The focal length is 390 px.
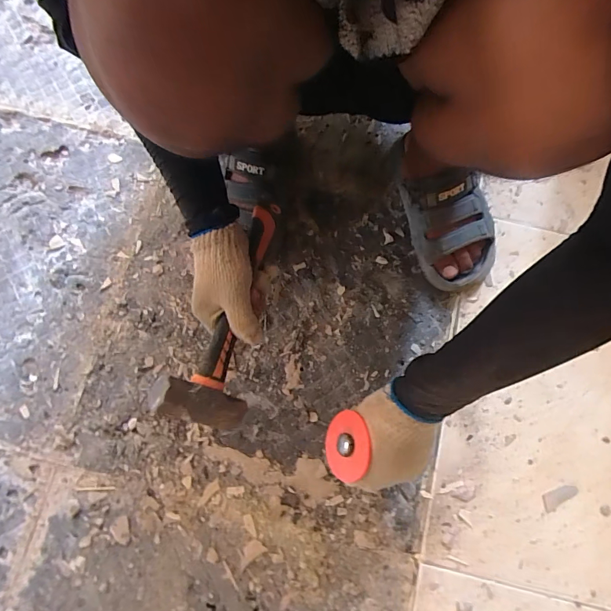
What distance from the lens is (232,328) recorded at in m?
0.431

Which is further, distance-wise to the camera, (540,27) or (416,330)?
(416,330)

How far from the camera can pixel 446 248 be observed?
534 millimetres

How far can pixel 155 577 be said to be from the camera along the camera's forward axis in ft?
1.658

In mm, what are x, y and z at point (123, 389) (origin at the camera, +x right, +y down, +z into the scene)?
(-262, 121, 558)

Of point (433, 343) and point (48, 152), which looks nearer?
point (433, 343)

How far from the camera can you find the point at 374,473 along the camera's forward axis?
0.426 meters

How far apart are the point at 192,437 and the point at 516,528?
44.9 cm

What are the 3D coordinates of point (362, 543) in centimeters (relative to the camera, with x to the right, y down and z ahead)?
(7.5, 31.6, 51.5)

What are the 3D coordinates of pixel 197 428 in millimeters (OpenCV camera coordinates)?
(-152, 173, 546)

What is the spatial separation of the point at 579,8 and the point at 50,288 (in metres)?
0.678

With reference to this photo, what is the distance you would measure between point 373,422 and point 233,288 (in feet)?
0.690

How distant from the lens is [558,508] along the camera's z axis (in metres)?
0.512

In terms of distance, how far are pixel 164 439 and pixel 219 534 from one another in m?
0.147

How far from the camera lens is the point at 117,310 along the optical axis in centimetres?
58.6

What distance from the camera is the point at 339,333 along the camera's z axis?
0.576 metres

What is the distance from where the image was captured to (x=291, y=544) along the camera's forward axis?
0.513 meters

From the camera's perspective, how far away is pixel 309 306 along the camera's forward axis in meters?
0.583

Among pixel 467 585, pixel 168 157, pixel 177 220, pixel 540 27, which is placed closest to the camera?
pixel 540 27

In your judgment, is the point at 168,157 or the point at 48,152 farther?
the point at 48,152

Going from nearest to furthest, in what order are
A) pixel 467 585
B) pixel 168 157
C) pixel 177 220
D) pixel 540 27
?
pixel 540 27
pixel 168 157
pixel 467 585
pixel 177 220

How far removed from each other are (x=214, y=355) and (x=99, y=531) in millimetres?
313

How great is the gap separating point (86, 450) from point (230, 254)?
14.42 inches
